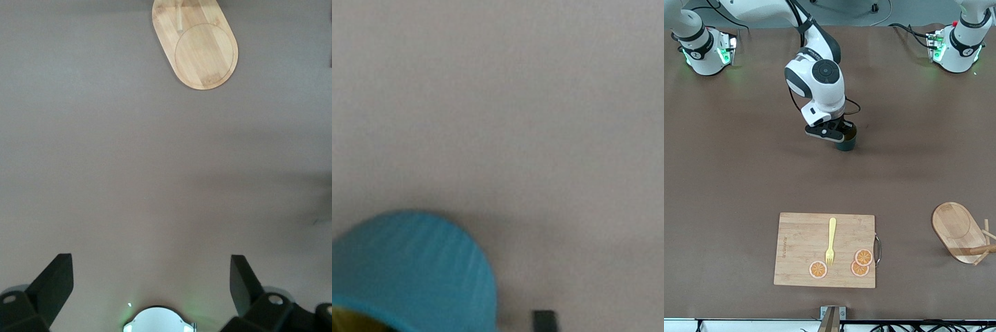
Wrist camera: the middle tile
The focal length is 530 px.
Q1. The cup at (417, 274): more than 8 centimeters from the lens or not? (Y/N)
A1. Y

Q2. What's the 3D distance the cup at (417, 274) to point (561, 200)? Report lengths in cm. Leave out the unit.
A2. 7.9

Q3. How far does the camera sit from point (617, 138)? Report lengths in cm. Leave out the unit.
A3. 21.0

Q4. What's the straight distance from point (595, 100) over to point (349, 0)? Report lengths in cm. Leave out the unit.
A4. 10.4

